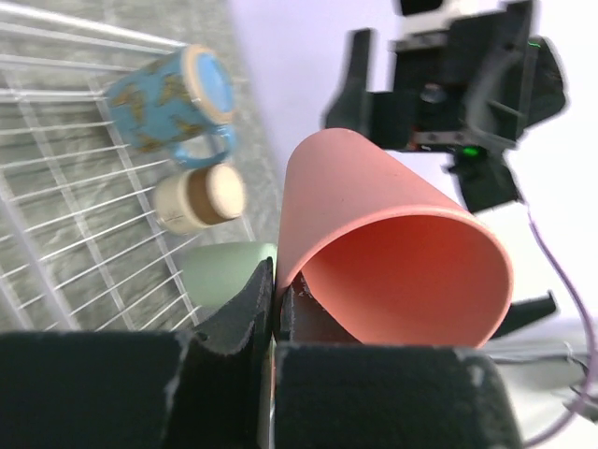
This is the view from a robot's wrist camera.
Q: Give me the range from the camera to the cup wall @ (x=392, y=235). (Unit: mm)
A: 192 millimetres.
Q: How far is it from the cup wall @ (x=392, y=235) over to the spot at (x=106, y=271)? (Unit: mm)
A: 338 millimetres.
Q: Note to self: check how much farther the spot at (x=530, y=357) is from the camera than the spot at (x=203, y=195). (Unit: mm)
A: 465 millimetres.
Q: Tell me how far into the scene the spot at (x=106, y=271) sits, measured from the camera. (Unit: mm)
A: 401 millimetres.
Q: Does the spot at (x=42, y=247) appear closer to the camera than the spot at (x=490, y=333) in this picture? Write 1 for yes and 0 for no.
A: 0
Q: The spot at (x=421, y=158) — depth? (Unit: mm)
A: 822 millimetres.
Q: The spot at (x=530, y=357) to the spot at (x=421, y=158), how far? (Unit: mm)
A: 545 millimetres.
Q: Need depth of the spot at (x=35, y=15) from the camera. (Unit: mm)
A: 235 millimetres.
